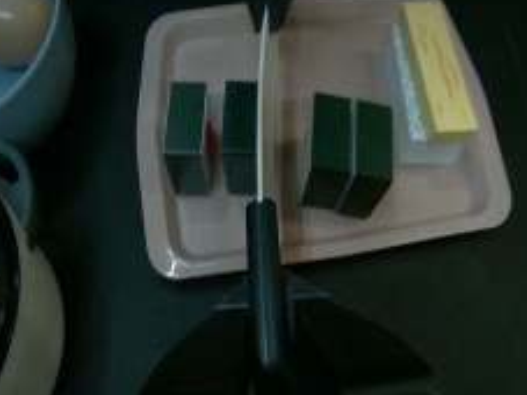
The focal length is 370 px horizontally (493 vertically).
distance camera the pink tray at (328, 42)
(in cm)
Around 26.3 cm.
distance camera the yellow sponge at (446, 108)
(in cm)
Around 20.9 cm.
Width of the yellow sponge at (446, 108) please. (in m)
0.026 m
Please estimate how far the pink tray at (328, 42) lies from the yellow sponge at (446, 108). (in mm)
93 mm or so.
